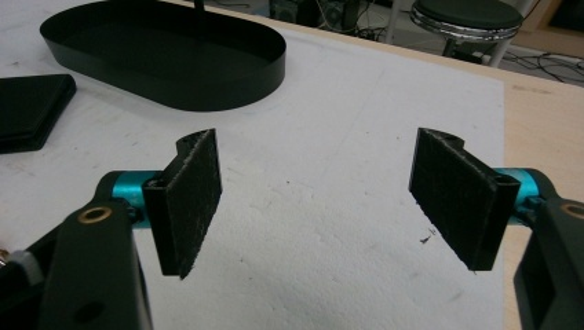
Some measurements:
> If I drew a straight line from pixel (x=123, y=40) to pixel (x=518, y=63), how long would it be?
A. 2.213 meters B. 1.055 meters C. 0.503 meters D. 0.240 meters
A
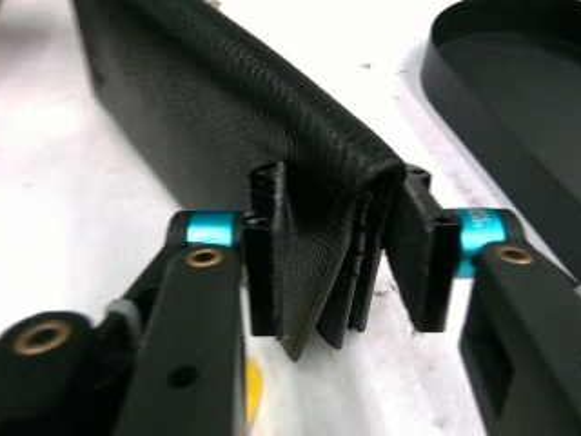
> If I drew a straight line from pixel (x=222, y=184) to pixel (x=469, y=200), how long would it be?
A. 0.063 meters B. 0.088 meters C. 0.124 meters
C
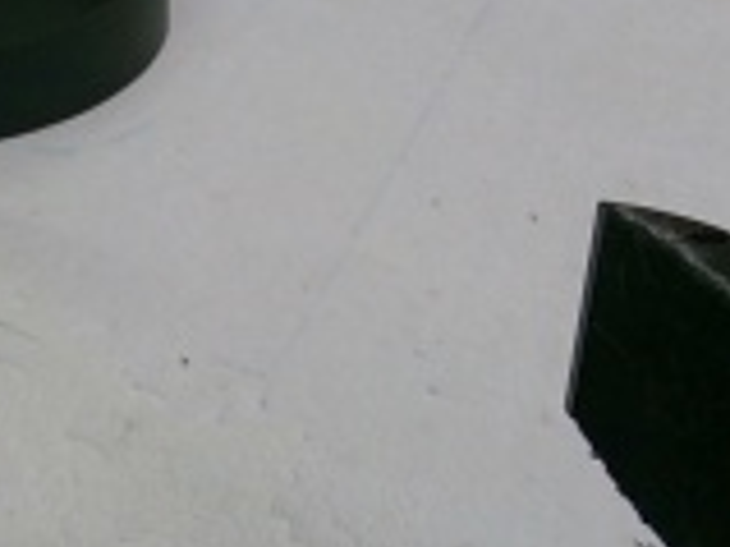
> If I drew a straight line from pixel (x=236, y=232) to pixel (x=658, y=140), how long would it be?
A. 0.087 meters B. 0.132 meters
B
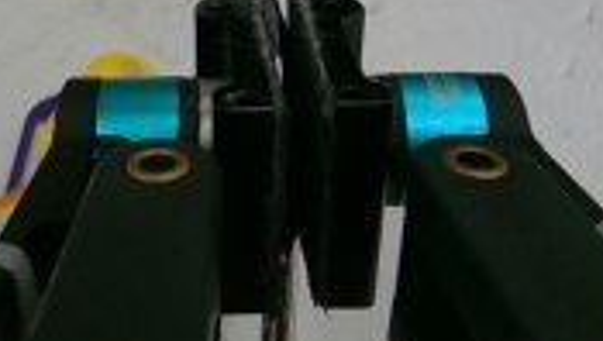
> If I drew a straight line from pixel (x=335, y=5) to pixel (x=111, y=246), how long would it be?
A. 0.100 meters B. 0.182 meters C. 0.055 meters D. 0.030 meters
C
